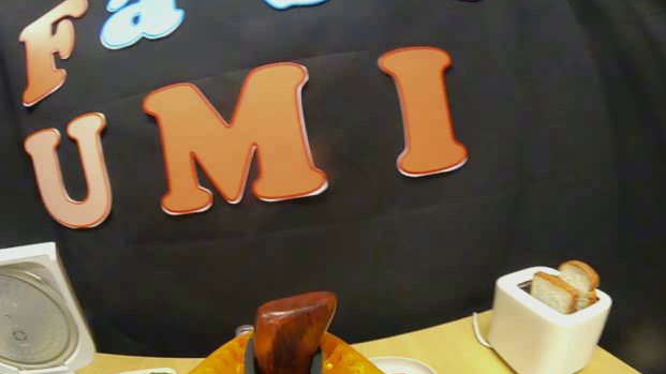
From where the picture was taken, the spot at column 384, row 189 is about 28.0 inches away.
From the lens, the spot at column 336, row 117 is about 27.1 inches away.
Relative to the camera, the spot at column 207, row 238 sits at a depth of 27.8 inches.
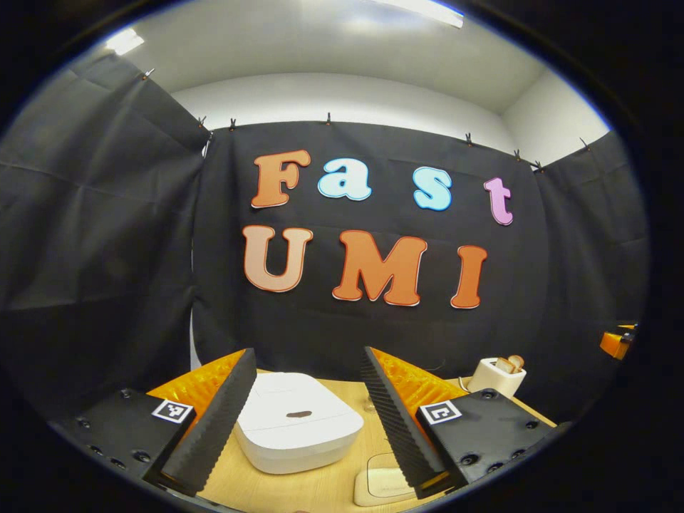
From where the picture was taken, the spot at column 205, row 203 is about 37.9 inches away.
From the lens, the spot at column 167, row 368 is about 27.7 inches away.
Relative to the camera, the spot at column 222, row 219 sits at a depth of 38.2 inches.
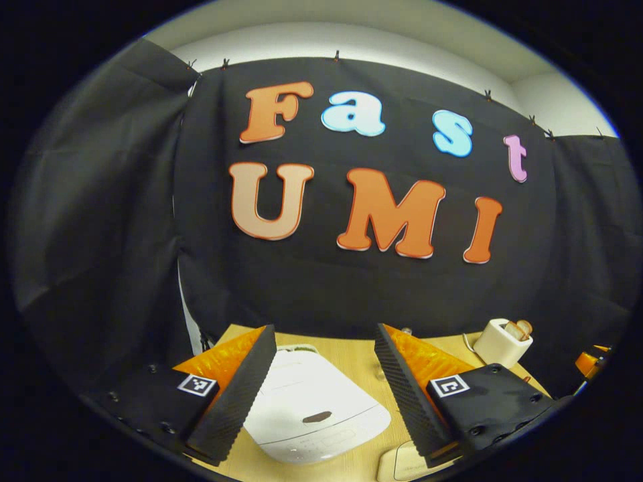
From where the picture was taken, the spot at column 463, row 375 is about 2.4 inches away.
From the lens, the spot at column 384, row 296 is about 30.6 inches away.
Relative to the camera, the spot at column 276, row 136 sits at a depth of 27.8 inches.
